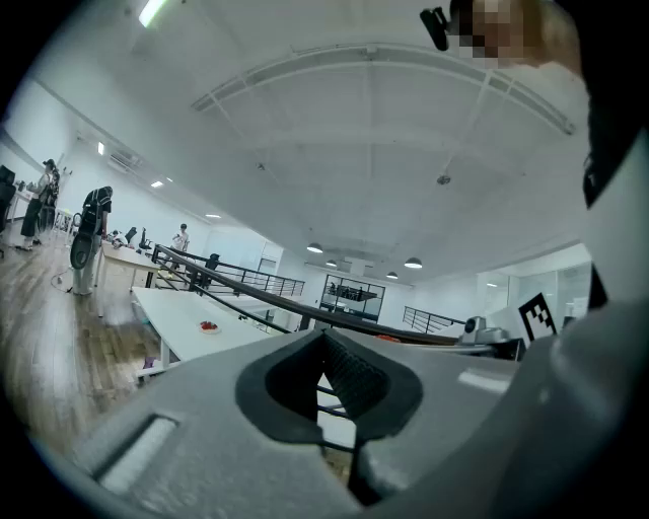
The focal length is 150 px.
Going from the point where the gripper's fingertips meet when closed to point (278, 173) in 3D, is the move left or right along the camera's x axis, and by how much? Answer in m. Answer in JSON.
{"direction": "left", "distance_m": 1.249}

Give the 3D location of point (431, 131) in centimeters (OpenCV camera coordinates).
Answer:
(164.6, -195.4, 167.1)

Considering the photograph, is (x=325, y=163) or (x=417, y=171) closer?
(x=417, y=171)

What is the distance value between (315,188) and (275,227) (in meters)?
2.35

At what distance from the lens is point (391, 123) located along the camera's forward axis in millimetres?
1800

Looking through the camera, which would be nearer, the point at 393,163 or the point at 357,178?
the point at 393,163

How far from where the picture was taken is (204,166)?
2.40m

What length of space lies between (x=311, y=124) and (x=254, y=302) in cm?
529.9

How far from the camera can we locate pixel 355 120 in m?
1.93

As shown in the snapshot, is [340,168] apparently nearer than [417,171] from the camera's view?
No

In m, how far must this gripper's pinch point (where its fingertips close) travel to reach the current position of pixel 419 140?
3.10

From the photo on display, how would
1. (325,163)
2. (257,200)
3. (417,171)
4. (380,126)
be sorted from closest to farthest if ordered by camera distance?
(380,126) → (417,171) → (325,163) → (257,200)

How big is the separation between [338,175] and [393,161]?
136.5 centimetres

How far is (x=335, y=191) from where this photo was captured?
4070mm

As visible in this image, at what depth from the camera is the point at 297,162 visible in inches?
128.41

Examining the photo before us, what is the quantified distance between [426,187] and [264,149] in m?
3.72

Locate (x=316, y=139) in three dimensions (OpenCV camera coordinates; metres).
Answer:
(-0.145, -2.233, 2.469)

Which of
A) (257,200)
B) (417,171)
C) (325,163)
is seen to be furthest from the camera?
(257,200)

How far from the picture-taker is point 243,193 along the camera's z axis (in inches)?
142.72

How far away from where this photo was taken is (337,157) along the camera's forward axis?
2.94 m

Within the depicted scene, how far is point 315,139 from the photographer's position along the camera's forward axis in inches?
97.40

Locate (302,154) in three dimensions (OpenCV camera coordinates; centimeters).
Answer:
(-48.3, -228.3, 300.1)

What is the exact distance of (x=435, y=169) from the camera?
7.740 feet

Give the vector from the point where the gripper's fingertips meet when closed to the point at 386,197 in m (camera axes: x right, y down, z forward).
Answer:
(1.623, -1.644, 3.599)

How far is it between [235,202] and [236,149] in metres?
1.31

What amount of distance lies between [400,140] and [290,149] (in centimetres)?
218.9
